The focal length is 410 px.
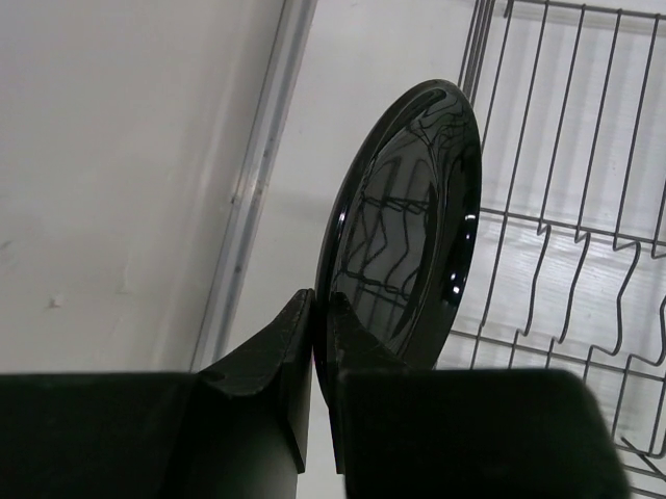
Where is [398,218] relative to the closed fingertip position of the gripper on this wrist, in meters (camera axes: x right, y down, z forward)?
(0.033, -0.032, 0.028)

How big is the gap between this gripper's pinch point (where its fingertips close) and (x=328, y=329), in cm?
4.1

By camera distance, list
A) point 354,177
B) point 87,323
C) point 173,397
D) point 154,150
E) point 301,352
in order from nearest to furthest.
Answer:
point 173,397
point 301,352
point 354,177
point 87,323
point 154,150

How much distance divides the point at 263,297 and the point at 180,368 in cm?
11.9

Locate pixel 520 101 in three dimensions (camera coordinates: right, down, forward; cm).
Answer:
(17.0, -14.2, 37.1)

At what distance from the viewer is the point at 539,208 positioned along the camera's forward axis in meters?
0.366

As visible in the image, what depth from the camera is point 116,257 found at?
0.277m

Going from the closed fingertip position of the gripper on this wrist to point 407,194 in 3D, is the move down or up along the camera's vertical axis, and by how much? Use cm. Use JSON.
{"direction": "up", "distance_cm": 4.2}

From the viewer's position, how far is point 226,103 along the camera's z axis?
0.373 meters

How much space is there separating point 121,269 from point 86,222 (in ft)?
0.168

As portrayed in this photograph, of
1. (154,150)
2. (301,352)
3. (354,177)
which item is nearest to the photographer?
(301,352)

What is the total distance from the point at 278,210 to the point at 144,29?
186 mm

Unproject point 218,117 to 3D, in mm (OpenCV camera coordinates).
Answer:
(-106, -123, 364)

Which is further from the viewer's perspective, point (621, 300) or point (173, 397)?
point (621, 300)

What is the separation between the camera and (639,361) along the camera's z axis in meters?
0.350

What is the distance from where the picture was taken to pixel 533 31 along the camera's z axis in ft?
1.221

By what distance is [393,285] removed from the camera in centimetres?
18.9

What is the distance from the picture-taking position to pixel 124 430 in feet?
0.102

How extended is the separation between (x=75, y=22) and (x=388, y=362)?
9.13 inches

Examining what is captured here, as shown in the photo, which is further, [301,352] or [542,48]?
[542,48]

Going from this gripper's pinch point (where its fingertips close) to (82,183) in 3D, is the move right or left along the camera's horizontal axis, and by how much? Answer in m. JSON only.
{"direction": "left", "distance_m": 0.140}

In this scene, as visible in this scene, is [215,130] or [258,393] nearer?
[258,393]

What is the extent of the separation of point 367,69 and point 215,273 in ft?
0.825

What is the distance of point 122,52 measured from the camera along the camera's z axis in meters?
0.237

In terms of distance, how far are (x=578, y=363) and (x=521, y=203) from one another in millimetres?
145

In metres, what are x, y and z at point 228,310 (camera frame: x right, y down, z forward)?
(-0.106, 0.054, 0.399)

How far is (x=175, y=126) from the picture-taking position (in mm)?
305
